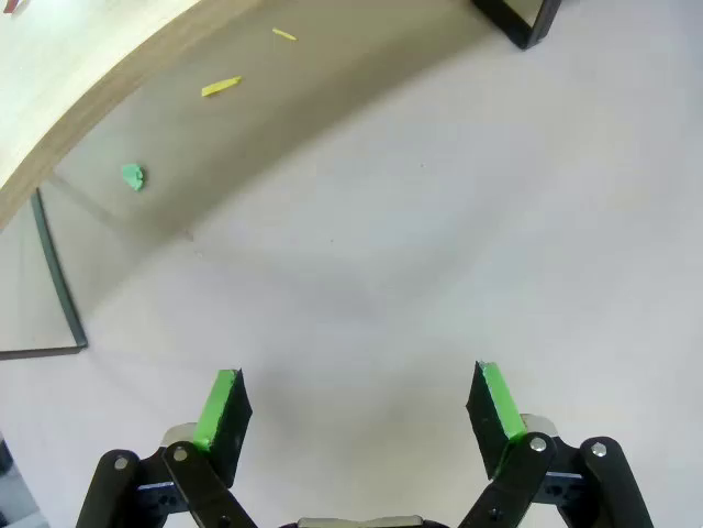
* **straight-line distance the surface at [64, 433] to the surface at [604, 406]:** 41 cm
* **straight-line distance the surface at [436, 163] to the surface at [254, 325]:** 15 cm
* **straight-line distance the surface at [676, 432] to the surface at [582, 288]:** 14 cm
* **depth of the surface at [553, 53]:** 23 cm
* **the surface at [254, 325] distance from lens:** 24 cm
* **the surface at [676, 432] depth from viewpoint:** 20 cm
